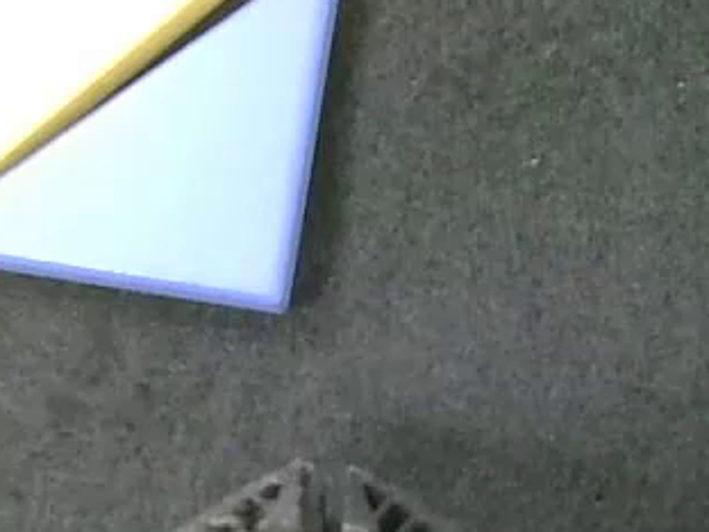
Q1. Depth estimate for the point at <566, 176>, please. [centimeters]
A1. 13.6 cm from the camera.

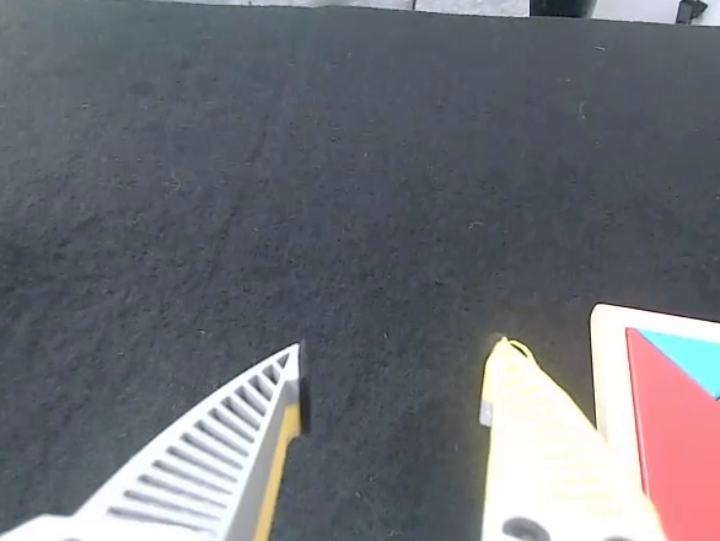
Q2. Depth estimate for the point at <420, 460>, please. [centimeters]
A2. 19.4 cm from the camera.

